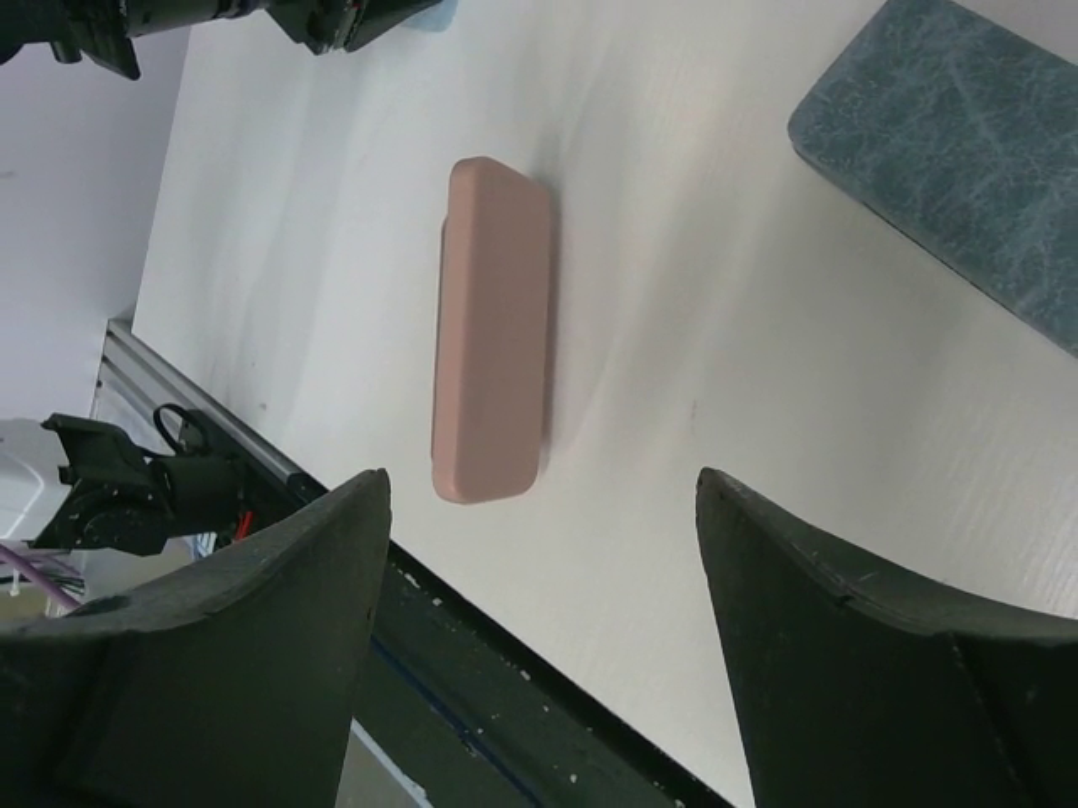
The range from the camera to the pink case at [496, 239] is 30.9 cm.
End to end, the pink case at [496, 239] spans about 15.9 cm.
